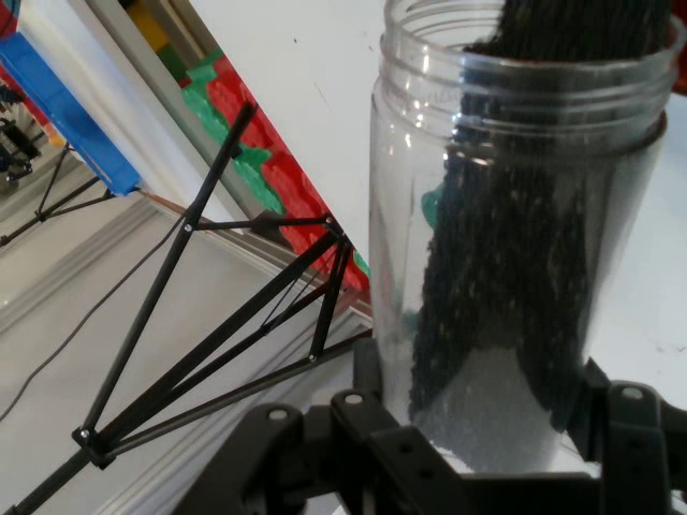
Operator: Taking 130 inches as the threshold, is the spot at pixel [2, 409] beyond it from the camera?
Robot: No.
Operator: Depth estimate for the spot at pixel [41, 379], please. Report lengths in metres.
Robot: 1.824 metres.
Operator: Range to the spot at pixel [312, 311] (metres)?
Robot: 1.202 metres.
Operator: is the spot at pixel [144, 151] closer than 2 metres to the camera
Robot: Yes.
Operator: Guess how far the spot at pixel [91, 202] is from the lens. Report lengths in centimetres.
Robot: 278.0 centimetres.
